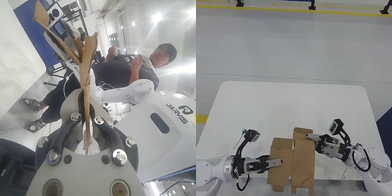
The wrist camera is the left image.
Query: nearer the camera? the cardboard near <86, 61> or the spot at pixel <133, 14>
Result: The cardboard near <86, 61>
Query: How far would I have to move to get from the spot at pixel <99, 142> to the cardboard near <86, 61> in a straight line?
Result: Roughly 0.086m
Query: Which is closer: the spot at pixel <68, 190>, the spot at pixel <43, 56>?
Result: The spot at pixel <68, 190>
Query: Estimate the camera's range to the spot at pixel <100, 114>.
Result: Roughly 0.100m
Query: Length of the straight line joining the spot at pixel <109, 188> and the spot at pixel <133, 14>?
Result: Roughly 7.476m
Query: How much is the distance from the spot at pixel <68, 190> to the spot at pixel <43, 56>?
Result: Roughly 0.733m
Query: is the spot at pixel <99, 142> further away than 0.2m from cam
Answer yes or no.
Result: No
